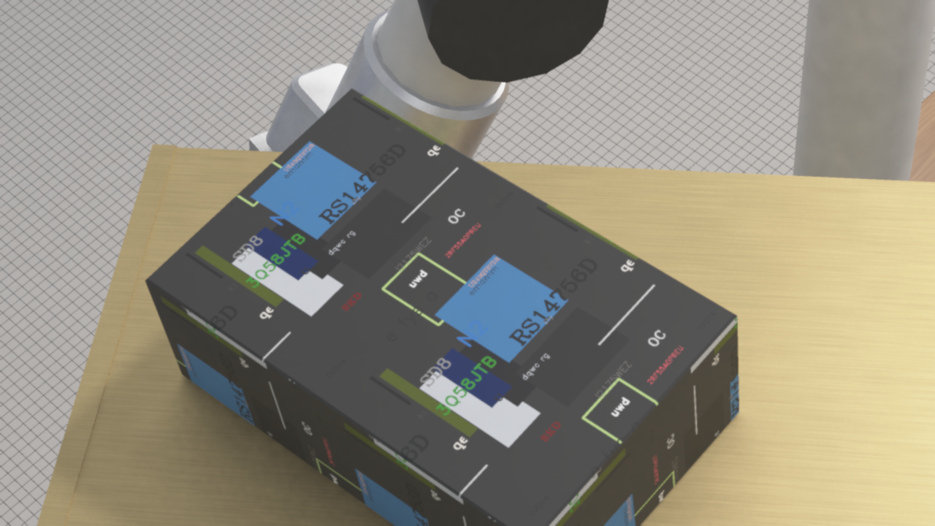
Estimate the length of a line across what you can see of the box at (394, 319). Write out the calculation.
True size ~ 17.1 cm
Edges: (216, 214), (675, 485)
Apparent size = sqrt((675 - 216)**2 + (485 - 214)**2) = 533 px
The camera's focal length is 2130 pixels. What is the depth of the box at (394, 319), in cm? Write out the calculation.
Distance from the camera = focal length * true size / apparent size = 2130 * 17.1 / 533 = 68.3 cm
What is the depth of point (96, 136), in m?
2.723
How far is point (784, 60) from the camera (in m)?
2.671
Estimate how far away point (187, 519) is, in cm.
68.7
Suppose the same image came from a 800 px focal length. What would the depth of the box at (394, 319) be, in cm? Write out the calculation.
Distance from the camera = focal length * true size / apparent size = 800 * 17.1 / 533 = 25.7 cm
